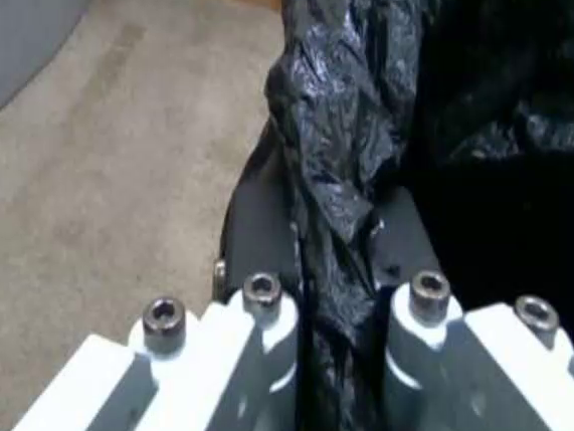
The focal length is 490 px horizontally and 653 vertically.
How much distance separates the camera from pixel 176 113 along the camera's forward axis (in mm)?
833

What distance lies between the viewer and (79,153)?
0.713 m

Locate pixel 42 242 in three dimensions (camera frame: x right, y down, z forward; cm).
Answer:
(-30.2, 2.5, 60.1)

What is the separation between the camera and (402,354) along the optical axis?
0.306 feet

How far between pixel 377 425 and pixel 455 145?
0.320 ft

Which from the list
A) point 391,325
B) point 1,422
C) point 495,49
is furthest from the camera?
point 1,422

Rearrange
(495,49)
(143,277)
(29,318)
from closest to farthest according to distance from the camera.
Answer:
(495,49), (29,318), (143,277)

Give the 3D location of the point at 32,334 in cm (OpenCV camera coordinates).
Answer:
(-27.3, 9.5, 52.3)

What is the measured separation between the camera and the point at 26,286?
21.95 inches

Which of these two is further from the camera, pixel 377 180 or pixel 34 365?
pixel 34 365

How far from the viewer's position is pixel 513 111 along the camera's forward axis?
6.74 inches

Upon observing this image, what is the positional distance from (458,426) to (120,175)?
0.679 m

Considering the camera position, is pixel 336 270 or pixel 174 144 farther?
pixel 174 144

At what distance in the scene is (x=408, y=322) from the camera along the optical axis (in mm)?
91

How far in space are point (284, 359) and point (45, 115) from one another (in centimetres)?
77.0

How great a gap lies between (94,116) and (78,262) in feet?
0.821

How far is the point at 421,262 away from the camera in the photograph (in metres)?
0.102

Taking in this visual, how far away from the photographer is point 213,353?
0.267 ft

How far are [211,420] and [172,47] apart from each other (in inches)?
37.88

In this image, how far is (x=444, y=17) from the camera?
0.489 feet

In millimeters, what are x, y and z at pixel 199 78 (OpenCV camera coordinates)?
(-164, -194, 914)

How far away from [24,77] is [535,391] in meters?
0.856

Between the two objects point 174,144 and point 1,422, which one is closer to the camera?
point 1,422
